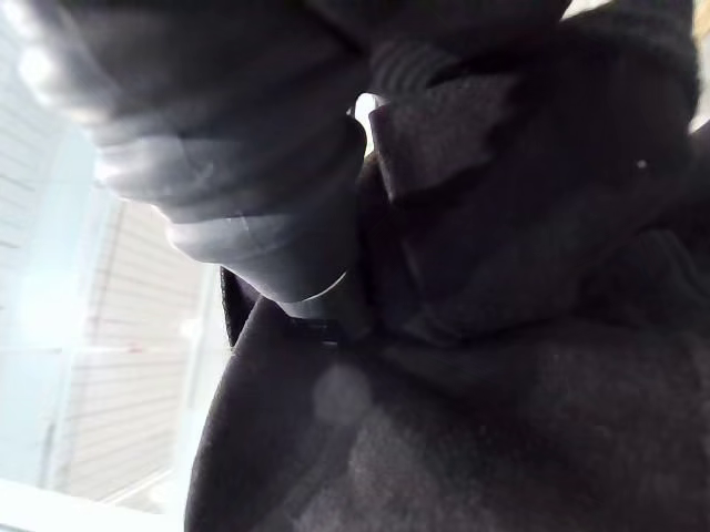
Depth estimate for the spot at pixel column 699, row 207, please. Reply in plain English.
The spot at pixel column 699, row 207 is at a depth of 3.6 inches.
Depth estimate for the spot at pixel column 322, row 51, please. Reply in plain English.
The spot at pixel column 322, row 51 is at a depth of 1.9 inches.
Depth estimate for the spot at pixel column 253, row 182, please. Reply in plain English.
The spot at pixel column 253, row 182 is at a depth of 2.2 inches.
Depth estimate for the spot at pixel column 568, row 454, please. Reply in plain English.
The spot at pixel column 568, row 454 is at a depth of 2.9 inches.
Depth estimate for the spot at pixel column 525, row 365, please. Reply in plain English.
The spot at pixel column 525, row 365 is at a depth of 3.4 inches.
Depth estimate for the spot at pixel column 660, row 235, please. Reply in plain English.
The spot at pixel column 660, row 235 is at a depth of 3.6 inches.
